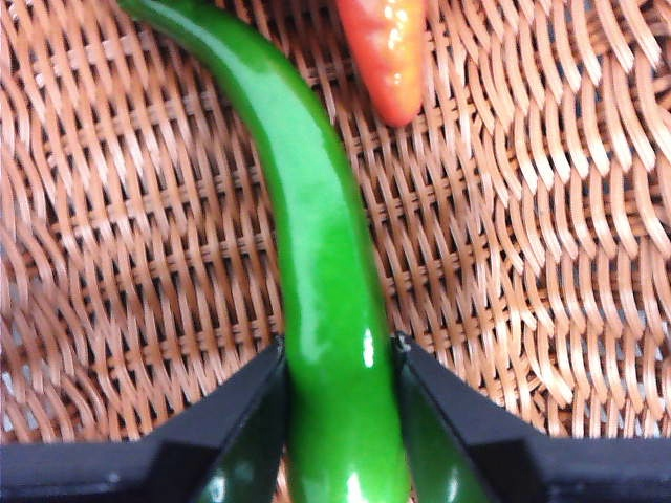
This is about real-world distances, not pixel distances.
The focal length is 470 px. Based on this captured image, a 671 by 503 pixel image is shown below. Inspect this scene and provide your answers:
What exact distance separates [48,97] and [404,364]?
0.138m

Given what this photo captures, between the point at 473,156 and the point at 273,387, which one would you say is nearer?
the point at 273,387

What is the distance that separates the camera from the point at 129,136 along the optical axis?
154 millimetres

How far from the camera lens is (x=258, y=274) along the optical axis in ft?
0.512

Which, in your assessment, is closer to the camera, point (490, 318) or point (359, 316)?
point (359, 316)

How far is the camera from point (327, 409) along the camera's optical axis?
0.107 metres

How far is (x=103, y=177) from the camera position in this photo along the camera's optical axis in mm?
154

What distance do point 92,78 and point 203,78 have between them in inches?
1.38

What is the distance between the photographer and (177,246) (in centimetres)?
15.5

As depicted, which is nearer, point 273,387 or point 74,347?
point 273,387

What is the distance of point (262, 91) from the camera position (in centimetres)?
12.5

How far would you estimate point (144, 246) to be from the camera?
6.11 inches

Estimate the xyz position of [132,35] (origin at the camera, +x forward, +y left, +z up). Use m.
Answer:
(0.153, 0.067, 0.069)

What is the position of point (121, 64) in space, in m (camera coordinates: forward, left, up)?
(0.153, 0.071, 0.060)

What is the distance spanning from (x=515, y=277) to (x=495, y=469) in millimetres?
97

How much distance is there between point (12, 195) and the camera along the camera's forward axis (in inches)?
5.98

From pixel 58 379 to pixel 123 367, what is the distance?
22 mm

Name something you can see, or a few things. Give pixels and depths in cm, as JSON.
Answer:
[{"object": "wicker basket", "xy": [545, 263], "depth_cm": 15.5}, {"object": "long glossy green pepper", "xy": [316, 241], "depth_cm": 11.5}]
